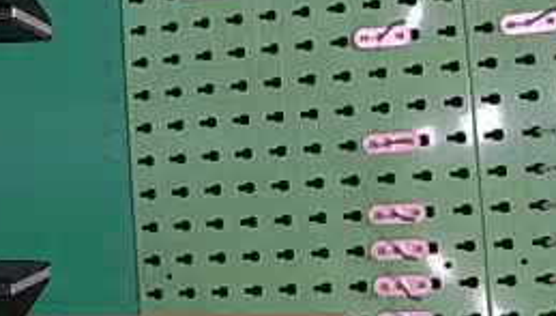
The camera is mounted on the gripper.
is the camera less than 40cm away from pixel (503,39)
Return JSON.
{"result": false}
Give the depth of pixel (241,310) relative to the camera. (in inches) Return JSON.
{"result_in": 27}
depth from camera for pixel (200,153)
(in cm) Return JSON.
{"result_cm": 69}
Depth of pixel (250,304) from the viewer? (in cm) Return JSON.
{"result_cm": 68}
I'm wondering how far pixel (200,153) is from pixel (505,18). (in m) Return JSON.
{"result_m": 0.47}
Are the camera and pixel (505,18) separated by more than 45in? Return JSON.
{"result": false}
